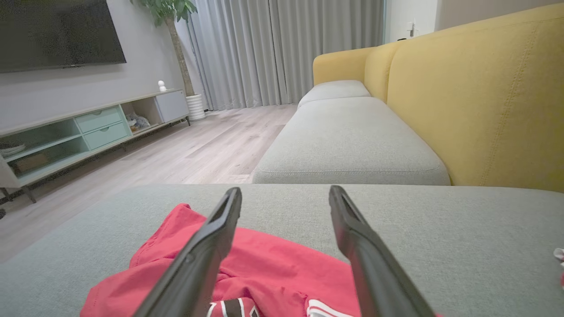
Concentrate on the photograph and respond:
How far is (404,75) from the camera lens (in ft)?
3.501

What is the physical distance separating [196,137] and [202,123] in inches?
30.96

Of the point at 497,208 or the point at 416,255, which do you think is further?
the point at 497,208

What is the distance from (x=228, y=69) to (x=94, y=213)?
12.184ft

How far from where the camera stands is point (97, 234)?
0.410 meters

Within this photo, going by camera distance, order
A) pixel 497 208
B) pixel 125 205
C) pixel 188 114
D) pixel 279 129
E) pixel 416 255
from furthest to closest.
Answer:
pixel 188 114
pixel 279 129
pixel 125 205
pixel 497 208
pixel 416 255

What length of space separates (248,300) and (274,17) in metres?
3.876

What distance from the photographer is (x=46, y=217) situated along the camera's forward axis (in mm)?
1275

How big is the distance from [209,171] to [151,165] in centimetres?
65.0

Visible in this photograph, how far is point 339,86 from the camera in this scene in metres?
2.128

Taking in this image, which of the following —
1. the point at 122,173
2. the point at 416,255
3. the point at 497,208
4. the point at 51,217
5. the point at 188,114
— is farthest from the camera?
the point at 188,114

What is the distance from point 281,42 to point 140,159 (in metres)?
2.651

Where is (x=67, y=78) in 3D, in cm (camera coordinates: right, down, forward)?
(-200.8, -91.8, 192.8)

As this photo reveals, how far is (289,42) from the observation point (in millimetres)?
3292

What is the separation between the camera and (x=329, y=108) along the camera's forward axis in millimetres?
1227

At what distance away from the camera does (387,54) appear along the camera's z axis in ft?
4.616

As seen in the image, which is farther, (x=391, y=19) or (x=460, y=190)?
(x=391, y=19)

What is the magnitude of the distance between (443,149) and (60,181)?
8.711 feet

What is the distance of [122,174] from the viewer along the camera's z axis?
1.743 metres

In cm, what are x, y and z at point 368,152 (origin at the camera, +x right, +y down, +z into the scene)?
(25.4, -7.1, 64.1)

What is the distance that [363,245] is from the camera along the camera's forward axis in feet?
0.253

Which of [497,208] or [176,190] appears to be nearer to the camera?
[497,208]

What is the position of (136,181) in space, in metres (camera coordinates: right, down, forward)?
(-1.070, 0.036, 1.576)
